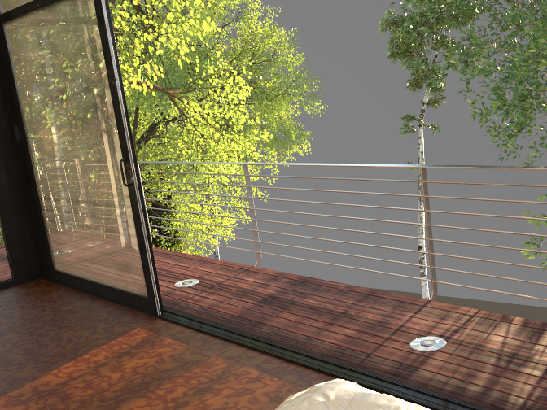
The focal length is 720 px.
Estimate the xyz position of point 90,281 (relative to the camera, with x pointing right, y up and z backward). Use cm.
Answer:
(-130, -55, -517)

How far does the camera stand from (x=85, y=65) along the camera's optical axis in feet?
14.7

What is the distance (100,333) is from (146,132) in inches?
522

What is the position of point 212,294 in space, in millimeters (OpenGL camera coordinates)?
(-405, -591, -4775)

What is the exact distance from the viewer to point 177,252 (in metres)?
6.14

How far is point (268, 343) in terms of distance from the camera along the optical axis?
374cm

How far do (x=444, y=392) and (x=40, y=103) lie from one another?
357cm

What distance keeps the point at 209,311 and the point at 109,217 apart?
93cm

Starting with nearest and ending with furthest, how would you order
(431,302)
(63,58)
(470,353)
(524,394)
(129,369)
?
(524,394) < (470,353) < (129,369) < (431,302) < (63,58)

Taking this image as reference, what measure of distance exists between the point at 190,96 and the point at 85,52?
28.2 ft

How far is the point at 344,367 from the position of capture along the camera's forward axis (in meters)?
3.29

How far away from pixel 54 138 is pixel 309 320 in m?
2.32

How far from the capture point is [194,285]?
5.06 meters

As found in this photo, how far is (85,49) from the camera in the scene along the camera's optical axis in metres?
4.43

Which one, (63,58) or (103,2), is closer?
(103,2)

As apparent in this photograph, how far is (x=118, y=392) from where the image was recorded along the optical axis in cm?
342

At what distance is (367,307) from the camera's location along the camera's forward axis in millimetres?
4087

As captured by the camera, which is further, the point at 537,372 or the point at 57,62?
the point at 57,62

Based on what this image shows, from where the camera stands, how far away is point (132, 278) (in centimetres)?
465

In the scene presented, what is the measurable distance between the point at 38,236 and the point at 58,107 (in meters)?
1.37

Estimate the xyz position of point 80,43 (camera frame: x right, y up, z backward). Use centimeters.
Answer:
(-117, 98, -447)

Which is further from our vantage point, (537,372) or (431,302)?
(431,302)

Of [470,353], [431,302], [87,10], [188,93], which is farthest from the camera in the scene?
[188,93]
